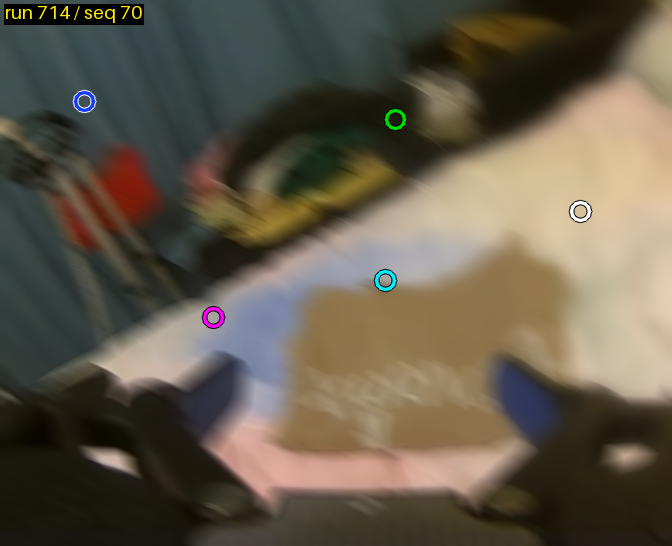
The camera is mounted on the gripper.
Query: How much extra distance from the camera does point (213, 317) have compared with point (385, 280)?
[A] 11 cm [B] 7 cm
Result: [A] 11 cm
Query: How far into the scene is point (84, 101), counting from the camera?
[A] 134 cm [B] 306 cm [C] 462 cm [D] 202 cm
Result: [A] 134 cm
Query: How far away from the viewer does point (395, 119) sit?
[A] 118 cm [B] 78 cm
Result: [A] 118 cm
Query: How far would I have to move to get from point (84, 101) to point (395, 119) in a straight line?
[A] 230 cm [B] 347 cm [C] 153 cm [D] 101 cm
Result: [D] 101 cm
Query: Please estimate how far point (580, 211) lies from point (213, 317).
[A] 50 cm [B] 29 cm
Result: [A] 50 cm
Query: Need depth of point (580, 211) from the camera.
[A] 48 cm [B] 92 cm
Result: [A] 48 cm
